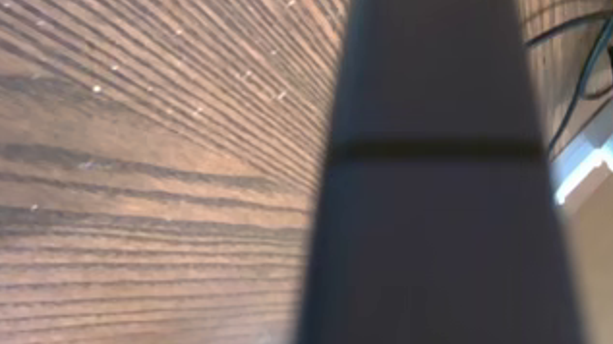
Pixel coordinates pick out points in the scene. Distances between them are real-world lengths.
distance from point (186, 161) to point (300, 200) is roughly 8.3 cm
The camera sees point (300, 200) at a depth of 29.1 cm.
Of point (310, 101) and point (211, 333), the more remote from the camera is point (211, 333).
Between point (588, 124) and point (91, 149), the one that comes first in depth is point (91, 149).
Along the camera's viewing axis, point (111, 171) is 19.9 cm out.
